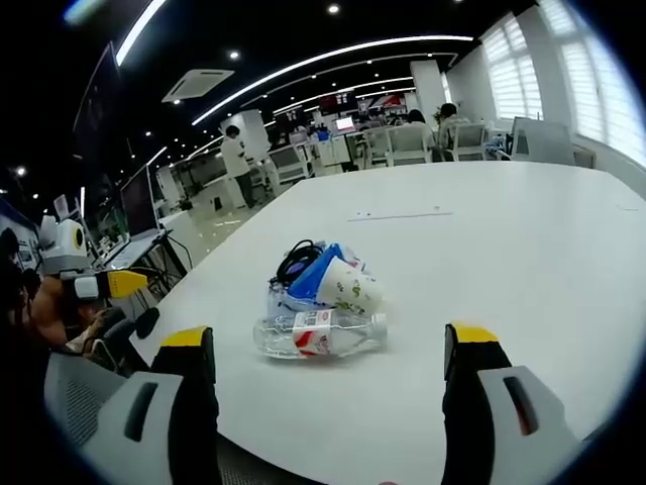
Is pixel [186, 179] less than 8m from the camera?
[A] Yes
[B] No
[A] Yes
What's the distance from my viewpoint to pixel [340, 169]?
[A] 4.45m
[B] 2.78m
[A] 4.45m
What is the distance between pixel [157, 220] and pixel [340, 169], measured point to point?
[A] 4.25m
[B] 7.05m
[A] 4.25m
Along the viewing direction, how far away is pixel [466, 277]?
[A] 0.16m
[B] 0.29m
[B] 0.29m
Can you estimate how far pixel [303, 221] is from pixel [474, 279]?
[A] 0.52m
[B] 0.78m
[A] 0.52m
